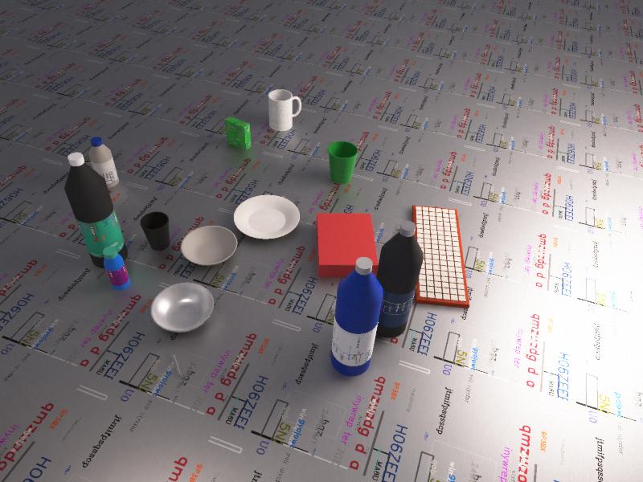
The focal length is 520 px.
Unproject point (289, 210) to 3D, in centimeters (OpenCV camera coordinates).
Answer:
(-9.0, -8.8, 148.8)

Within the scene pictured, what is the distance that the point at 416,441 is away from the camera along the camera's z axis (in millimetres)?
1031

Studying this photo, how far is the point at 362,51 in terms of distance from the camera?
7.436 feet

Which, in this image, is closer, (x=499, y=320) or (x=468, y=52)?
(x=499, y=320)

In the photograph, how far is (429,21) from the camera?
8.321 ft

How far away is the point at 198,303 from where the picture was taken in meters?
1.243

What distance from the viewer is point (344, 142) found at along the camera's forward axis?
1.584 m

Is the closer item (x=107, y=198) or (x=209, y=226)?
(x=107, y=198)

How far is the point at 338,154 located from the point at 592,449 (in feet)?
3.311

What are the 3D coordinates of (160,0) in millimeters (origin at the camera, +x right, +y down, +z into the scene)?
(-795, -1188, 2585)

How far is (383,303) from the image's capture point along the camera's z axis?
3.706 feet

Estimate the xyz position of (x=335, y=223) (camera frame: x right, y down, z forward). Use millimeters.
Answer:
(38, -46, 1405)

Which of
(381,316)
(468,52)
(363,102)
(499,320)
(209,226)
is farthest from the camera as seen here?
(468,52)

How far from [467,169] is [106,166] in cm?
110.0

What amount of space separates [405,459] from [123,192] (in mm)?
1069

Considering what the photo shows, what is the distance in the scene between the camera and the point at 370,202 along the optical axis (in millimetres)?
1545

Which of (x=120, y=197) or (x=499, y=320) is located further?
(x=120, y=197)

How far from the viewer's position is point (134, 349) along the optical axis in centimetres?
115.4

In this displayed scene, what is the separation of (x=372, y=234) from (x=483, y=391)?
479 millimetres

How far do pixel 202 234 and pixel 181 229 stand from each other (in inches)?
3.06

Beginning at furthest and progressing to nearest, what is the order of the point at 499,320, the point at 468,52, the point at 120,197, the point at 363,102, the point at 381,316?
the point at 468,52
the point at 363,102
the point at 120,197
the point at 499,320
the point at 381,316

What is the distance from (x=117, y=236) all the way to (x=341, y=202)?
0.623m

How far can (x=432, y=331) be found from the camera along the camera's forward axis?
48.13 inches
